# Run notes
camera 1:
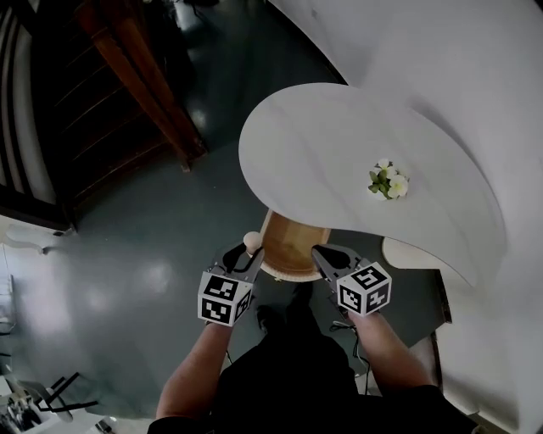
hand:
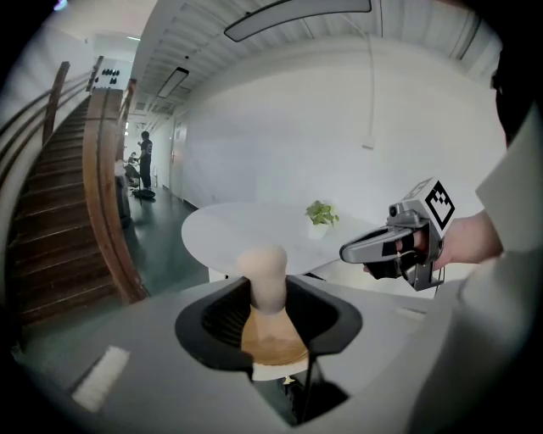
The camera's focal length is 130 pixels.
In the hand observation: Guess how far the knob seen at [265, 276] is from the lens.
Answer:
9.2 cm
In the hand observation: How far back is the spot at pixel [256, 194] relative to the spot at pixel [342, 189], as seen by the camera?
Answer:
48.2 cm
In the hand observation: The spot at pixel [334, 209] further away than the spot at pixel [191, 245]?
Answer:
Yep
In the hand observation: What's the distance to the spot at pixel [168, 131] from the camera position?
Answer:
279.6 cm
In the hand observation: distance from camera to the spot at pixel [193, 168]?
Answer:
209.7 cm
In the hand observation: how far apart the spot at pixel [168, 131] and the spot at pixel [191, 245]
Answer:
448.1 cm
